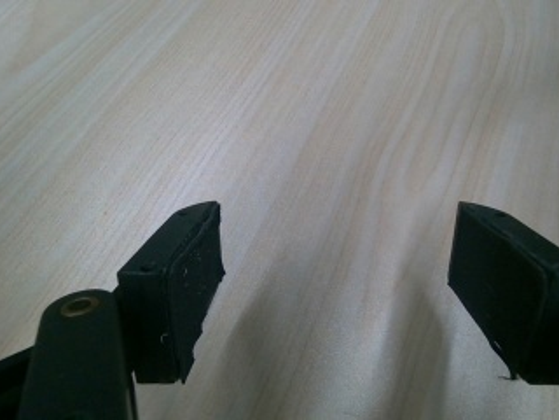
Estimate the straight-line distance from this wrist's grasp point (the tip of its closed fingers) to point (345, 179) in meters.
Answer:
0.03

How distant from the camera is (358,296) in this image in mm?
117

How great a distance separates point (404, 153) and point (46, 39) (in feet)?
0.56

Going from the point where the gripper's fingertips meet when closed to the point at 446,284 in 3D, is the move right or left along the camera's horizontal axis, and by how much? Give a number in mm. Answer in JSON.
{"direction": "right", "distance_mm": 35}

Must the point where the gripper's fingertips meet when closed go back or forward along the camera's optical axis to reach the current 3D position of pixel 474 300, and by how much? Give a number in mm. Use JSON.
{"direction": "back", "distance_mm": 26}

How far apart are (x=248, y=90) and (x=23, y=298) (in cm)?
11.0

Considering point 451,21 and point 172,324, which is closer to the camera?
point 172,324

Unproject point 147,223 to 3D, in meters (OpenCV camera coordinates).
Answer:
(-0.045, 0.005, 0.133)

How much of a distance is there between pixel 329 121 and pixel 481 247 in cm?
8.5

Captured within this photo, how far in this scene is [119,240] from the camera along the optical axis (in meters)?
0.13

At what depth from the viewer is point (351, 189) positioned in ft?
0.44

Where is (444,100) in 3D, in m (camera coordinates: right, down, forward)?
(0.069, -0.046, 0.153)

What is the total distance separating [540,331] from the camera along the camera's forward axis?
65mm

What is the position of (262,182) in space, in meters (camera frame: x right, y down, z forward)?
(-0.006, -0.010, 0.138)

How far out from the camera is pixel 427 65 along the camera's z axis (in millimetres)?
163

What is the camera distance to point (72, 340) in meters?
0.06

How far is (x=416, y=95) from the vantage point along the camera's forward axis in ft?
0.51

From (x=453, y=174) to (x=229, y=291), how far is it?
0.09 metres

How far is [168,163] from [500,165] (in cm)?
12.5

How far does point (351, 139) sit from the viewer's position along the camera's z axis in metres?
0.15

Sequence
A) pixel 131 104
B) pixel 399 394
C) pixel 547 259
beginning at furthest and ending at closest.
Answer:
pixel 131 104 → pixel 399 394 → pixel 547 259

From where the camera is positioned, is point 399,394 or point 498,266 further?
point 399,394

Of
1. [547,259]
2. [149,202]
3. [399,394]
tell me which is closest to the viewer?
[547,259]

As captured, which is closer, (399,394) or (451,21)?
(399,394)

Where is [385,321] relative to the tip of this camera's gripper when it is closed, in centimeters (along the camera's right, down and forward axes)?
(1.4, 2.7, 0.1)

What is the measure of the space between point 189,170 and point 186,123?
2.3cm

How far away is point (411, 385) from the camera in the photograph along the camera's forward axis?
0.341 feet
